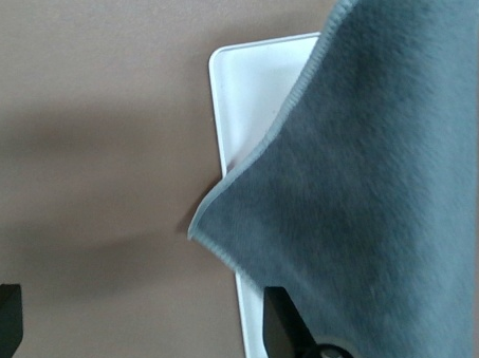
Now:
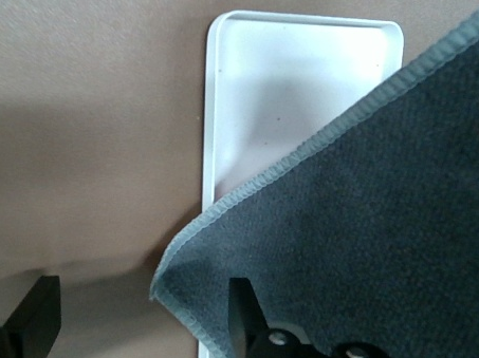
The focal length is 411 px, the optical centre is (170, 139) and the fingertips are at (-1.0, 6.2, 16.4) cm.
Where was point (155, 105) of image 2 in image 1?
[181, 115]
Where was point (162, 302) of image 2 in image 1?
[197, 239]
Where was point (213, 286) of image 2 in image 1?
[232, 227]
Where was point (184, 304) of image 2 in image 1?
[213, 241]
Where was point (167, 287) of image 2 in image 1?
[201, 231]
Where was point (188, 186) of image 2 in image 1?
[211, 163]
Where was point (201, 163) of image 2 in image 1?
[217, 148]
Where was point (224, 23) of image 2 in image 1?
[219, 55]
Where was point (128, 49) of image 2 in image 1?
[157, 81]
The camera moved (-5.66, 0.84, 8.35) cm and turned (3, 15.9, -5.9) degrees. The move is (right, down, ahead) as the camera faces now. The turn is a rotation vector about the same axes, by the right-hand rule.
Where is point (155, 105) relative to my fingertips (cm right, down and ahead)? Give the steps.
Match in image 1: (181, 115)
Lens distortion: small
With the camera's turn undone = (181, 115) rotated by (-3, -15.9, 5.9) degrees = (66, 132)
Disparity in x = 66 − 155 = -89 px
Pixels from centre = 66 − 170 = -104 px
Depth = (focal length × move right − pixels from centre × move ahead) ÷ disparity = (411 × (-5.66) − (-104) × 8.35) ÷ (-89) = (-2326.26 − (-868.4)) ÷ (-89) = -1457.86 ÷ (-89) = 16.4 cm
Right of the camera = (x − centre x) × depth ÷ focal length = (155 − 170) × 16.4 ÷ 411 = -0.6 cm
Down from the camera = (y − centre y) × depth ÷ focal length = (105 − 139) × 16.4 ÷ 411 = -1.4 cm
From the fingertips = (right, down, depth) − fingertips = (-0.6, -1.4, 16.4) − (-1.0, 6.2, 16.4) = (0.4, -7.6, 0.0) cm
Between the fingers? no
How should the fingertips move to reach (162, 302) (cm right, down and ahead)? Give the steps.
Match in image 1: (197, 239)
Lens distortion: small
With the camera's turn undone = (197, 239) rotated by (-3, -15.9, 5.9) degrees = (69, 261)
Disparity in x = 69 − 162 = -93 px
Pixels from centre = 69 − 170 = -101 px
Depth = (focal length × move right − pixels from centre × move ahead) ÷ disparity = (411 × (-5.66) − (-101) × 8.35) ÷ (-93) = (-2326.26 − (-843.35)) ÷ (-93) = -1482.91 ÷ (-93) = 15.9 cm
Right of the camera = (x − centre x) × depth ÷ focal length = (162 − 170) × 15.9 ÷ 411 = -0.3 cm
Down from the camera = (y − centre y) × depth ÷ focal length = (302 − 139) × 15.9 ÷ 411 = 6.3 cm
From the fingertips = (right, down, depth) − fingertips = (-0.3, 6.3, 15.9) − (-1.0, 6.2, 16.4) = (0.7, 0.1, -0.5) cm
Between the fingers? yes
